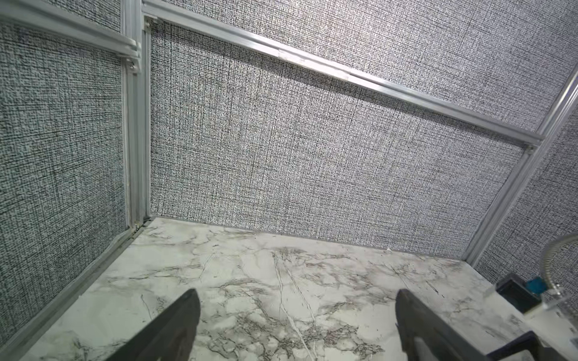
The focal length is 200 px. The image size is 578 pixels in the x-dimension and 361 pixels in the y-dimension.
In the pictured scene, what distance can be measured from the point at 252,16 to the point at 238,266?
56.5cm

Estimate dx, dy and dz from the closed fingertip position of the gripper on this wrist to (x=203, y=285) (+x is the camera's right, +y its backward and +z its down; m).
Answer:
(-0.189, -0.321, 0.146)

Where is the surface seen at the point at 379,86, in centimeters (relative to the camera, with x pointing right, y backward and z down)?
(23.1, -55.6, -25.2)

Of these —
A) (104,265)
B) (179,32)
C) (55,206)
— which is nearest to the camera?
(55,206)

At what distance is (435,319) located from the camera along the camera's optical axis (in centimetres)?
7.5

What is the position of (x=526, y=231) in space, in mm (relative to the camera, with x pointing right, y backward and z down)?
(789, -690, 152)

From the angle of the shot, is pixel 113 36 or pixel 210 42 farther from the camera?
pixel 210 42

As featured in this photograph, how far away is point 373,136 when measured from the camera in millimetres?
636

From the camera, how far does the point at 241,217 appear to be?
651 millimetres

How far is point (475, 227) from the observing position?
0.808m

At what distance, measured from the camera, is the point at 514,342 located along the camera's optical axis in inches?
11.25

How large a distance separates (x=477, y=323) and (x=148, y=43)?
3.330 ft

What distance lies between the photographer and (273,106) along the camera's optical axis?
0.568 meters

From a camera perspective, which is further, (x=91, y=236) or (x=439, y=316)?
(x=439, y=316)

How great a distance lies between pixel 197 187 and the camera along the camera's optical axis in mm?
610

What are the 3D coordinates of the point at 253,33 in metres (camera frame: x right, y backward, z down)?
(-0.097, -0.467, -0.325)

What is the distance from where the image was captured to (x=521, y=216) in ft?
2.325

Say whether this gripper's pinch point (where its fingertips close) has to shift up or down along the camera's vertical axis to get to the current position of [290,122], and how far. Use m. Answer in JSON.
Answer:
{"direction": "up", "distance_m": 0.218}

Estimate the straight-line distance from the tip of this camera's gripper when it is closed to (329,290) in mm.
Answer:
447

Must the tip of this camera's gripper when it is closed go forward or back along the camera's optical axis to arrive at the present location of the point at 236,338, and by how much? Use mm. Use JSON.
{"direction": "forward", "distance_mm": 248}

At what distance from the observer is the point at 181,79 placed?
1.696 feet

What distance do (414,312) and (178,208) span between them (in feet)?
2.190

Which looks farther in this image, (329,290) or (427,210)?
(427,210)

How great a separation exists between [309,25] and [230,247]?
571mm

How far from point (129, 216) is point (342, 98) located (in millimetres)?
669

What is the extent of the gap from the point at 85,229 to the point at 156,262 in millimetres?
160

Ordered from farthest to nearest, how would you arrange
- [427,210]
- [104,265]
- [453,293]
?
1. [427,210]
2. [453,293]
3. [104,265]
